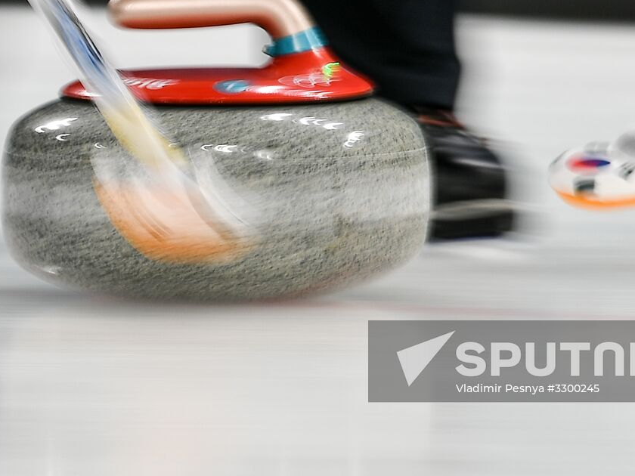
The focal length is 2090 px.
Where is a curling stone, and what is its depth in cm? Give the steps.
Position in the image: (237, 150)
Opposite edges: (2, 182), (425, 150)
Size in the image = sqrt((425 - 2)^2 + (182 - 150)^2) = 424 px
Actual size ≈ 27.9 cm
Distance from the camera = focal length * actual size / size in the image = 2090 * 27.9 / 424 = 137.5 cm
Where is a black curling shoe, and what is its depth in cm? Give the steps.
Position in the image: (464, 180)
Opposite edges: (433, 108), (487, 236)
Size in the image = sqrt((487 - 433)^2 + (236 - 108)^2) = 139 px
Actual size ≈ 11.0 cm
Distance from the camera = focal length * actual size / size in the image = 2090 * 11.0 / 139 = 165.4 cm
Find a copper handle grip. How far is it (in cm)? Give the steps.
Position in the image: (211, 7)
Opposite edges: (109, 5), (306, 12)
Size in the image = sqrt((306 - 109)^2 + (12 - 5)^2) = 197 px
Actual size ≈ 13.2 cm
Distance from the camera = focal length * actual size / size in the image = 2090 * 13.2 / 197 = 140.0 cm
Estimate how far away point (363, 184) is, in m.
1.383
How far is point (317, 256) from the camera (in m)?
1.381
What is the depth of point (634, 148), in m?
1.437
